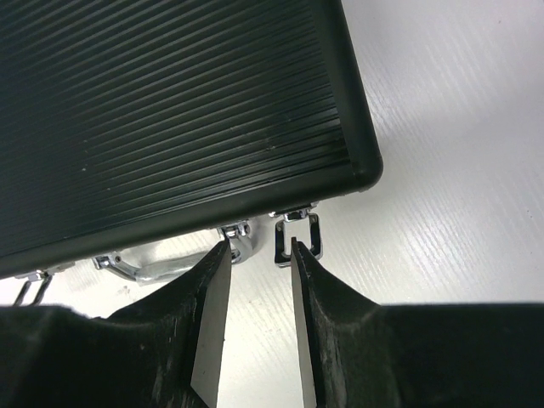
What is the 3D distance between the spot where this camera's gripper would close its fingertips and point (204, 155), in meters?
0.062

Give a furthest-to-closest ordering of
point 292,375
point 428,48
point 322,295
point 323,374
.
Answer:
point 292,375
point 428,48
point 322,295
point 323,374

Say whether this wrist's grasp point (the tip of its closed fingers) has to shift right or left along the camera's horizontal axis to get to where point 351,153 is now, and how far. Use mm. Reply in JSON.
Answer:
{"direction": "right", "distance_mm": 42}

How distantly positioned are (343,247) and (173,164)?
124 millimetres

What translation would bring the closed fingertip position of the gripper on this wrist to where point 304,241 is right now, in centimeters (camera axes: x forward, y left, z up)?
(8.5, -2.7, -0.6)

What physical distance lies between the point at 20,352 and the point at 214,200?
14.7 cm

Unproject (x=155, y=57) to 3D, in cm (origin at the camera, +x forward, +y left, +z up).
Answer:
(17.3, 6.2, 7.8)

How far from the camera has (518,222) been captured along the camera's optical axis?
0.202 meters

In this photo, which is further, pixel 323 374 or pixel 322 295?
pixel 322 295

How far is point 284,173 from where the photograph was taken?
16.7 centimetres

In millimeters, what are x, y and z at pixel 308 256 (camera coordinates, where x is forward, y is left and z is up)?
(125, -13, -19)

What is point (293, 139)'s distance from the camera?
16.4cm

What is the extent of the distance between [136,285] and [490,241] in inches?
10.29

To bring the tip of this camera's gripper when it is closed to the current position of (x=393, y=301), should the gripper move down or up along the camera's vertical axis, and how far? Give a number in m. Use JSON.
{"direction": "down", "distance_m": 0.046}

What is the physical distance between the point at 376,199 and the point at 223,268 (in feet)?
0.422

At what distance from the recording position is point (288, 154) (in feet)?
0.545

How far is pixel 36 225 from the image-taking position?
20.9 cm

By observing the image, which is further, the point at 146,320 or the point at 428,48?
the point at 428,48

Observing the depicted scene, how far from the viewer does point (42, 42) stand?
186 mm

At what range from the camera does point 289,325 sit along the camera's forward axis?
24.8 cm

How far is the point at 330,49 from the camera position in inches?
6.04

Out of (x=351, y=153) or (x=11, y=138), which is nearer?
(x=351, y=153)

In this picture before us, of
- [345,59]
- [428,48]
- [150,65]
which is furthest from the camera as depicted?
[428,48]

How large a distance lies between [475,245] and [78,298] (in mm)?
316

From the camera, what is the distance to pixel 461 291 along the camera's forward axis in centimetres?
21.6

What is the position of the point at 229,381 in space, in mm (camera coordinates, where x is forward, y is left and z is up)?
(269, 36, -143)

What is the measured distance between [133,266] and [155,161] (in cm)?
12.5
